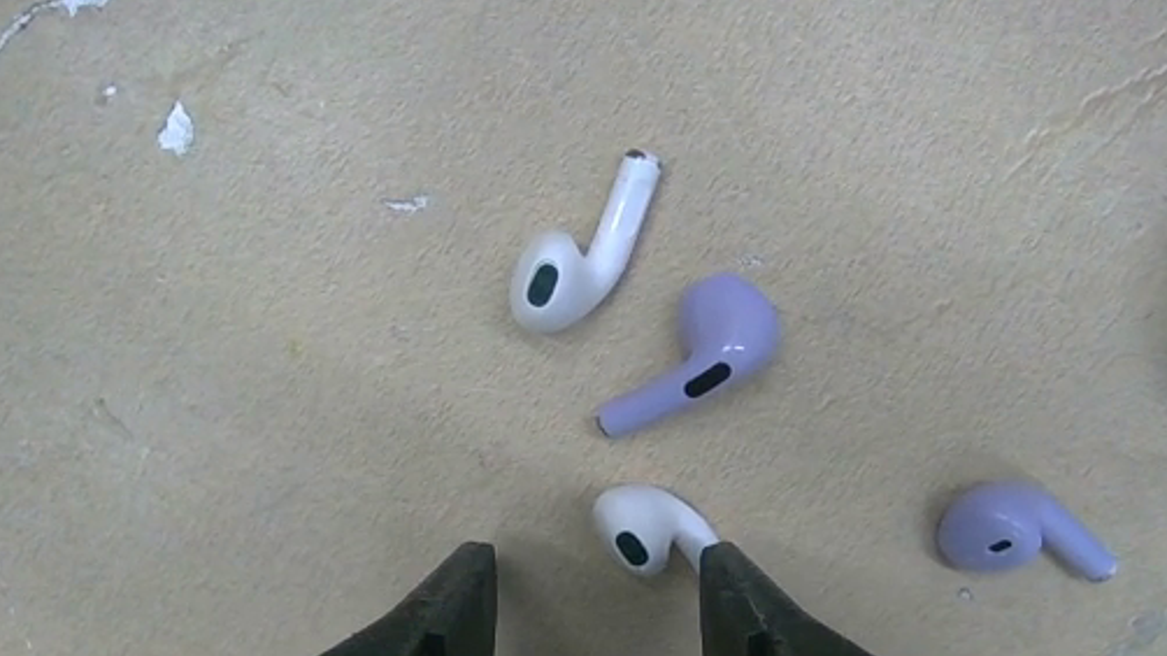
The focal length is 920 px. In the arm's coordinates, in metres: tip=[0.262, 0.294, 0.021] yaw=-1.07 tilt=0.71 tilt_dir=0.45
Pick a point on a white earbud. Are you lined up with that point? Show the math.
White earbud: at (561, 280)
Going straight down, the gripper lands at: (597, 549)
Error right in the image ≈ -0.005 m
Error up in the image ≈ 0.045 m
Image right, in the arm's axes = (cos(yaw), sin(yaw)) = (cos(-1.07), sin(-1.07)) = (0.480, -0.877)
Image up, in the arm's axes = (-sin(yaw), cos(yaw)) = (0.877, 0.480)
Move = error right × image right + error up × image up = -0.005 × (0.480, -0.877) + 0.045 × (0.877, 0.480) = (0.037, 0.026) m
Target = tip + move = (0.262, 0.294) + (0.037, 0.026) = (0.299, 0.320) m
Length of the move = √(0.037² + 0.026²) = 0.045 m
Lined up (within 0.02 m)? 0.045 ≥ 0.02, so no
